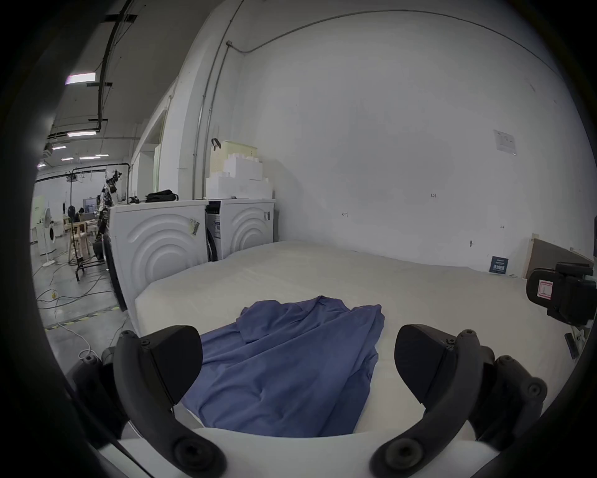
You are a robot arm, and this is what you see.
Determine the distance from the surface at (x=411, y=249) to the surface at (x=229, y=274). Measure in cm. 115.7cm.
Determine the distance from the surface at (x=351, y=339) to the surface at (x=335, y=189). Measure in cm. 114.7cm.
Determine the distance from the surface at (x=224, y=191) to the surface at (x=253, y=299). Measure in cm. 79.4cm.
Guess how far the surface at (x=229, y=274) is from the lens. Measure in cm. 74.7cm.
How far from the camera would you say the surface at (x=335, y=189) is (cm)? 131.6cm.
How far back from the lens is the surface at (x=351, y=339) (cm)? 37.2cm.
